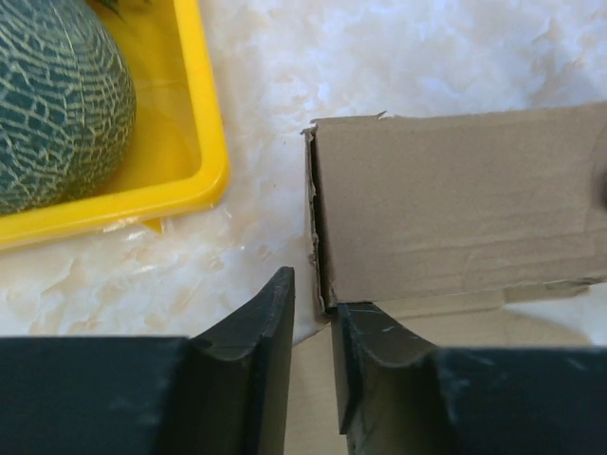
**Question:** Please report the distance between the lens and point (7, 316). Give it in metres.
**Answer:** It's about 0.206 metres away.

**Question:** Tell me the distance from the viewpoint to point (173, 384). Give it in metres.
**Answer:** Around 0.032 metres.

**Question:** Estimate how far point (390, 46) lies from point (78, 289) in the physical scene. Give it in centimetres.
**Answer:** The distance is about 24.8 centimetres.

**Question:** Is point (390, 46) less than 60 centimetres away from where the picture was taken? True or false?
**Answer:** true

